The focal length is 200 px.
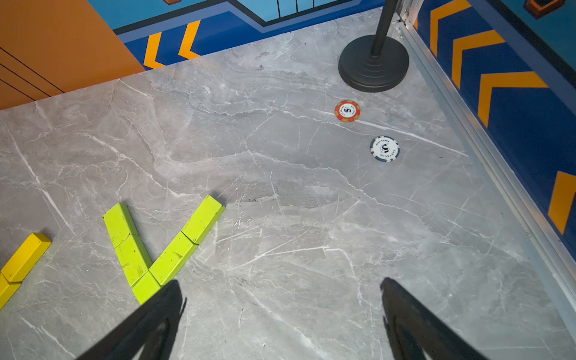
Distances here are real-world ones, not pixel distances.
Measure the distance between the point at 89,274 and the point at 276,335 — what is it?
28.9 centimetres

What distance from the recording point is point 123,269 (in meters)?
0.280

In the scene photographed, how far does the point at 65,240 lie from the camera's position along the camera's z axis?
12.92 inches

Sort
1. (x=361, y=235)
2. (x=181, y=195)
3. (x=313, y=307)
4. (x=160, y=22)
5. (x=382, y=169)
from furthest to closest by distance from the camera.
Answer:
1. (x=160, y=22)
2. (x=181, y=195)
3. (x=382, y=169)
4. (x=361, y=235)
5. (x=313, y=307)

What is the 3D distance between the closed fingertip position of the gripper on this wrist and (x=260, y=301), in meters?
0.188

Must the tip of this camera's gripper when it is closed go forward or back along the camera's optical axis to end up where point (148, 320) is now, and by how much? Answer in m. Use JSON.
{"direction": "back", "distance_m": 0.022}

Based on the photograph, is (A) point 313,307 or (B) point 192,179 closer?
(A) point 313,307

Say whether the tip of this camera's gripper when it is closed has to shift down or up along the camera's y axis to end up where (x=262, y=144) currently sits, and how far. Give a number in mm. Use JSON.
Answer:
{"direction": "up", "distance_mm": 100}

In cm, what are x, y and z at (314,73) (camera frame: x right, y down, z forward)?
(6.2, -18.0, 38.1)

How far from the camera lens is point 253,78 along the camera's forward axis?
1.313ft

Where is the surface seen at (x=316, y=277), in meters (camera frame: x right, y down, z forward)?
(0.044, 0.119, 0.254)

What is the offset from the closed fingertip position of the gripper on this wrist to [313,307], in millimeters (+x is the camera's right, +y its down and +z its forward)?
(37, 98, 148)

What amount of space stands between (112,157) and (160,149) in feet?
0.325

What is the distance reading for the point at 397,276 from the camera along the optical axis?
0.792 ft

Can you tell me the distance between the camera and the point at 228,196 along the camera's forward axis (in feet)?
1.024

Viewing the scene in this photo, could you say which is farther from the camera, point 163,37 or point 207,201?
point 163,37

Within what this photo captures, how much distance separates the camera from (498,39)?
29.1 centimetres

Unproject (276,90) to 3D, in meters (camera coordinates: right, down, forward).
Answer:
(-0.010, -0.149, 0.379)

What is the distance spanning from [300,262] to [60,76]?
24.88 inches

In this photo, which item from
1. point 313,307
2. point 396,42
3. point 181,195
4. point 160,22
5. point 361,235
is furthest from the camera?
point 160,22

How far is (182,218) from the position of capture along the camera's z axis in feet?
1.017

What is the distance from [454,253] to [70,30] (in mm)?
709

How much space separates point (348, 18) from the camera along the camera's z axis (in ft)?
1.396

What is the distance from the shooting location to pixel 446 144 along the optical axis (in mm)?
290

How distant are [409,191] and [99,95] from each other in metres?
0.638

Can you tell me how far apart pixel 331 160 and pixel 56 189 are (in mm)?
497

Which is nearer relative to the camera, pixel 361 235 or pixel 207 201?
pixel 361 235
